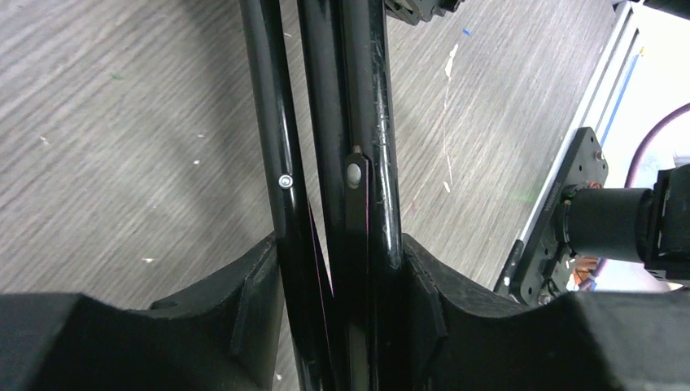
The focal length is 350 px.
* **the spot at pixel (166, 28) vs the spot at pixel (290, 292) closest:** the spot at pixel (290, 292)
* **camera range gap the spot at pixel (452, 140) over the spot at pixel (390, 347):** 13.7 centimetres
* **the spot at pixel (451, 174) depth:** 24.7 centimetres
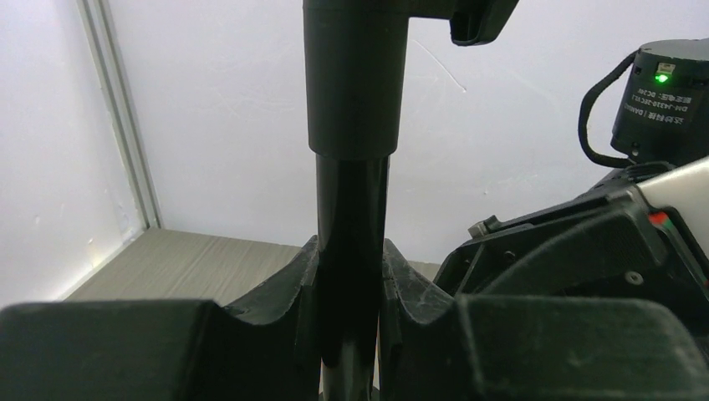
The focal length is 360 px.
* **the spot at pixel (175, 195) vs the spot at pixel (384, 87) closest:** the spot at pixel (384, 87)
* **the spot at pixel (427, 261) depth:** 69.2 centimetres
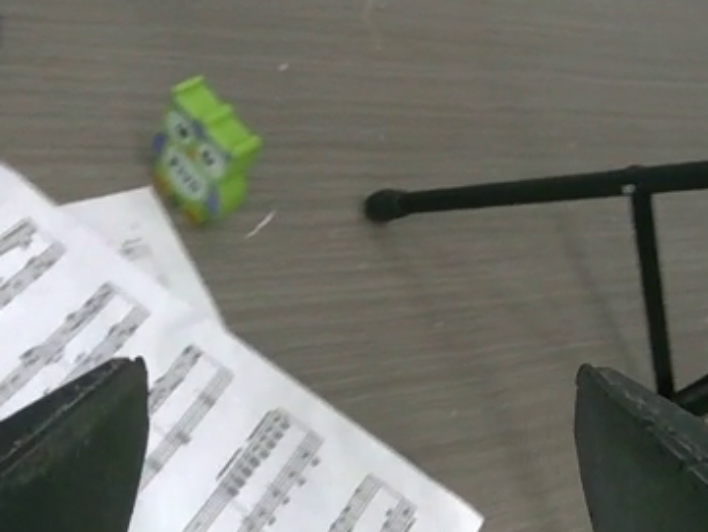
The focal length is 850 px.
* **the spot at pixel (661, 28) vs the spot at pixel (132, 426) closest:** the spot at pixel (132, 426)
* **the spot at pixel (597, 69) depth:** 66.2 centimetres
